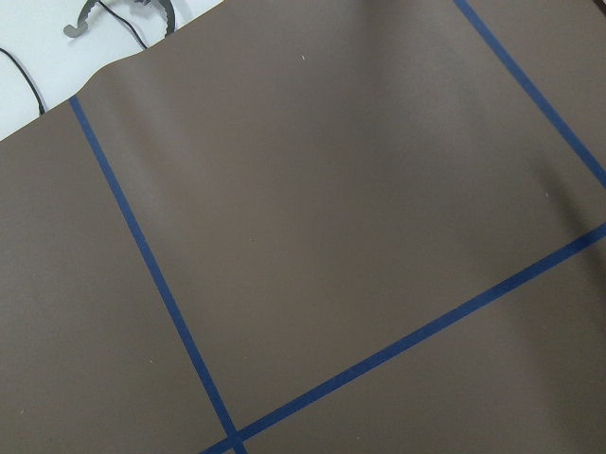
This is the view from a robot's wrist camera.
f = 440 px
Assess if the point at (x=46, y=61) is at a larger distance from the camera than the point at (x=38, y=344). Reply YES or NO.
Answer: YES.
